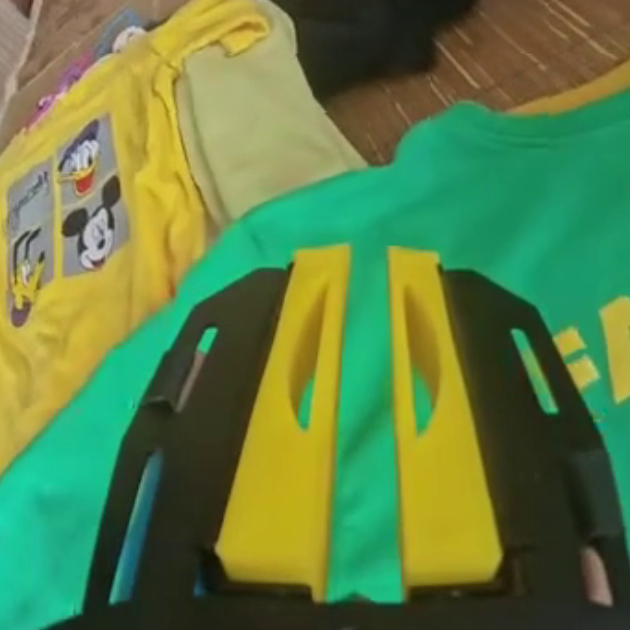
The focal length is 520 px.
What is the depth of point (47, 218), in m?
0.50
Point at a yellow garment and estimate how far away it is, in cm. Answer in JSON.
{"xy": [252, 122], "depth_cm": 41.7}
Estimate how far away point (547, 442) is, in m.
0.08
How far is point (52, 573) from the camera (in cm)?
26.9
